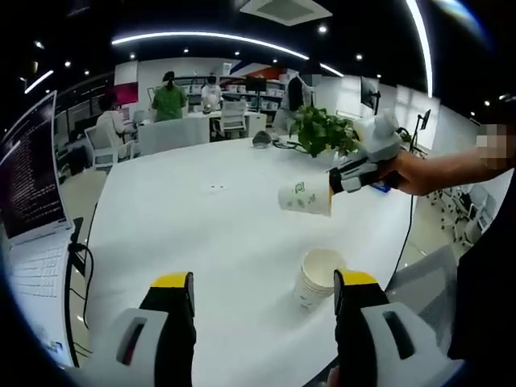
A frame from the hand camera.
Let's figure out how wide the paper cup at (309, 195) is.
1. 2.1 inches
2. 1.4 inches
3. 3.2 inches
1.
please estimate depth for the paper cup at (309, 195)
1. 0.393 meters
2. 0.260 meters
2.
